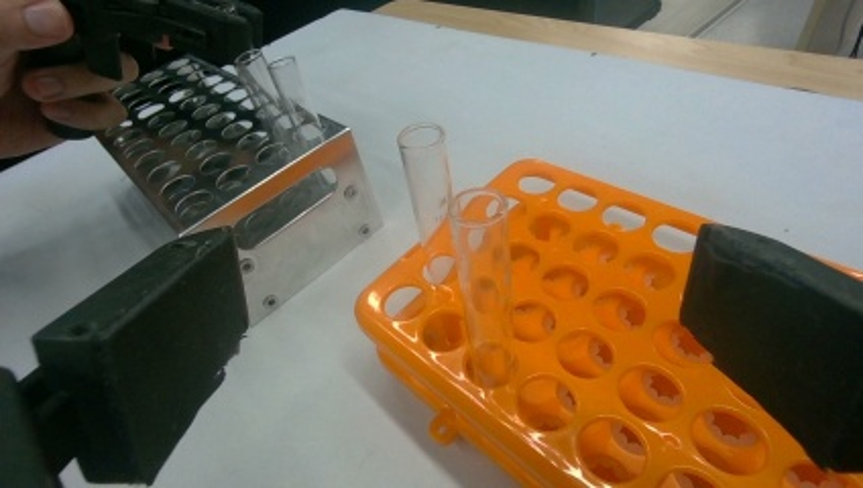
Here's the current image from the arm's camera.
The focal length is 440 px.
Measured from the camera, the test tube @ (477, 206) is 12 centimetres away.
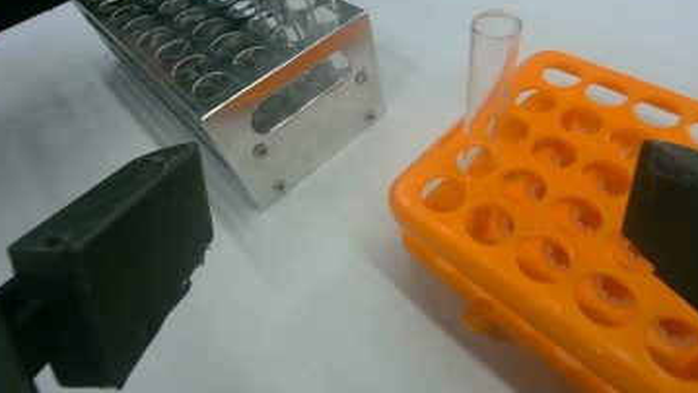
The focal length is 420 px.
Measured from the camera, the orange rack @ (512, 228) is 16 centimetres away.
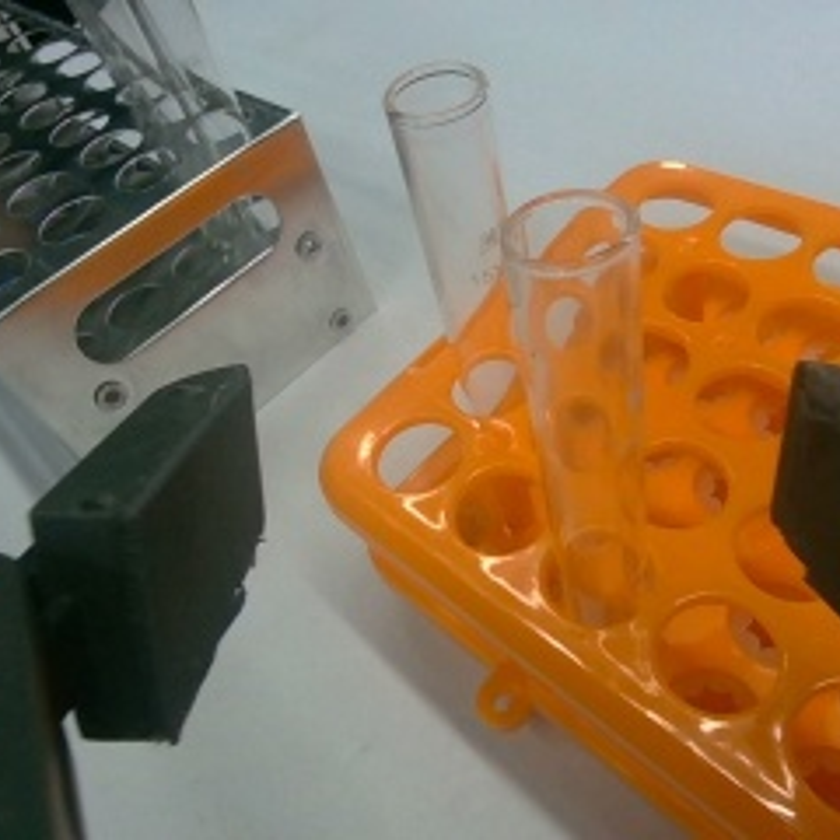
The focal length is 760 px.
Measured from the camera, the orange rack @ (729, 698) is 11 centimetres away.
